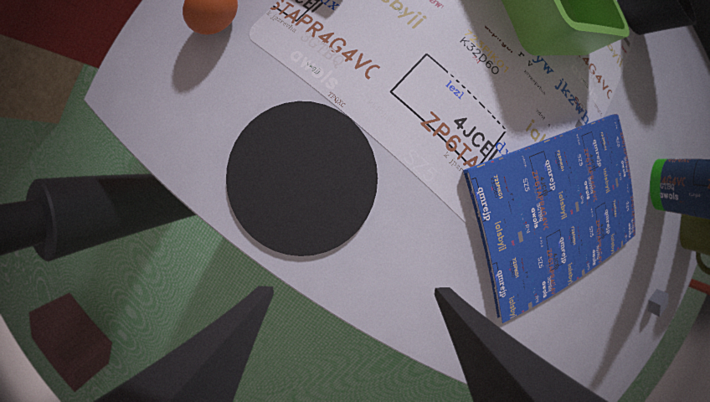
### depth from camera for the ball at column 208, row 15
13.0cm

### how much deeper in the frame is the spot at pixel column 100, row 298 than the coaster at column 301, row 178
96.7cm

### Can you tell how far the cube at column 651, row 300 is from the camera?
18.4cm

### Which of the spot at pixel column 249, row 86 or the spot at pixel column 121, row 375 is the shorter distance from the camera?
the spot at pixel column 249, row 86

### i need the depth for the book at column 553, row 212
16.6cm

